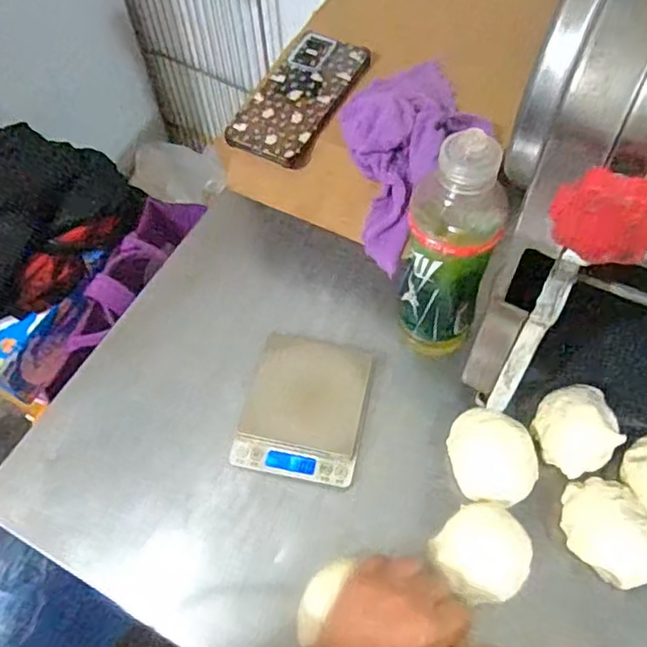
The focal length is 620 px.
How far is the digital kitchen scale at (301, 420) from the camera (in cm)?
54.1
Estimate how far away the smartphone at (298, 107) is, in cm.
61.7
